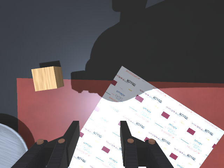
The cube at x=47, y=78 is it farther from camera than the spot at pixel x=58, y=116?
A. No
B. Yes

A

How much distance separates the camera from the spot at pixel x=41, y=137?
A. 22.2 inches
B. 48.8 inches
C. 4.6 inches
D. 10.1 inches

D

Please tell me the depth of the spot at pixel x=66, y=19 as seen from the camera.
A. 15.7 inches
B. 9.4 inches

B

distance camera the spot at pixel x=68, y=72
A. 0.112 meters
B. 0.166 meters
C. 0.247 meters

C

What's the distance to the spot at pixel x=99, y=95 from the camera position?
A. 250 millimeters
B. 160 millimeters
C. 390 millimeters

A

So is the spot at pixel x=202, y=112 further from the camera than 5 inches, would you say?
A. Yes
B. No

A

